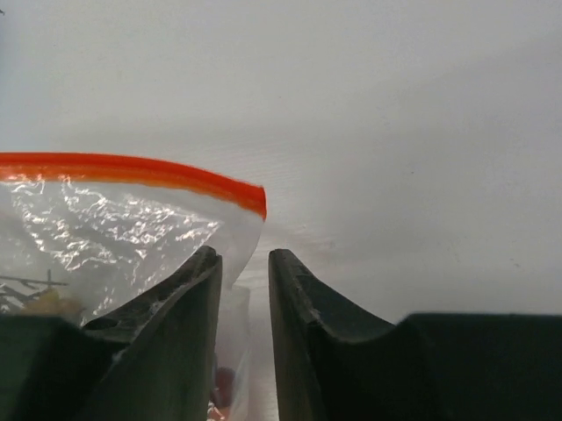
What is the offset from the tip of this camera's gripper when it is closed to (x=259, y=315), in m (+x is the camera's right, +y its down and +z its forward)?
(-0.002, 0.062, 0.139)

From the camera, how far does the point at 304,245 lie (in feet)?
0.959

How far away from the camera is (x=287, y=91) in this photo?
12.59 inches

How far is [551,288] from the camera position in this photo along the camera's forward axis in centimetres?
25.9

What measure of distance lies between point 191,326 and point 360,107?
247 mm

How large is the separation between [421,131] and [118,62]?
28.5cm

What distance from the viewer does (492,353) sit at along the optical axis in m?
0.034

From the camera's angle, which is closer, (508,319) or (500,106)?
(508,319)

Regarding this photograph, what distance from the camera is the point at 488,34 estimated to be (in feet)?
0.982

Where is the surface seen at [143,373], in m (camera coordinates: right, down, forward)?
(-0.024, 0.028, 0.064)

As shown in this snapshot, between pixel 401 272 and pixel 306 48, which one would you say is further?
pixel 306 48

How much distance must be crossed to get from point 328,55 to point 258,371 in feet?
0.847

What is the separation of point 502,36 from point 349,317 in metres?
0.305

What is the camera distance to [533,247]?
26.5 centimetres

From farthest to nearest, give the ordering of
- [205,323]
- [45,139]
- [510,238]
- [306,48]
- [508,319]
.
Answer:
1. [45,139]
2. [306,48]
3. [510,238]
4. [205,323]
5. [508,319]

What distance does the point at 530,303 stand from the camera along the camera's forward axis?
10.21 inches

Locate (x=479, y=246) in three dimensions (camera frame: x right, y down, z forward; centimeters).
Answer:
(13.5, 2.4, 27.1)

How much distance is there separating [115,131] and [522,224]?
0.337m

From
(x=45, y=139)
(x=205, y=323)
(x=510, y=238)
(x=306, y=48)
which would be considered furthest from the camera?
(x=45, y=139)

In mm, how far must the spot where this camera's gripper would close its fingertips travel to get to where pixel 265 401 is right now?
175

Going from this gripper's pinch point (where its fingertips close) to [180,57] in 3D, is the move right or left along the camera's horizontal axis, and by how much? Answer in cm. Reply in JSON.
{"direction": "left", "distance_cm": 7.9}

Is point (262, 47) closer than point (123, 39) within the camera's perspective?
Yes

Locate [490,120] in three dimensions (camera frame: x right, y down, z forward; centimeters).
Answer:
(15.1, -6.6, 28.7)

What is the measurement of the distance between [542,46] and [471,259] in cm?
16.7

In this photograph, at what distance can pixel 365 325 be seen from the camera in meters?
0.078

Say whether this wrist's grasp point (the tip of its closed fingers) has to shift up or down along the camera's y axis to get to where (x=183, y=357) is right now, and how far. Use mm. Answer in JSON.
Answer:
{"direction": "down", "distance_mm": 21}

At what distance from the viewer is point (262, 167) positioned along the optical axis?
0.310m
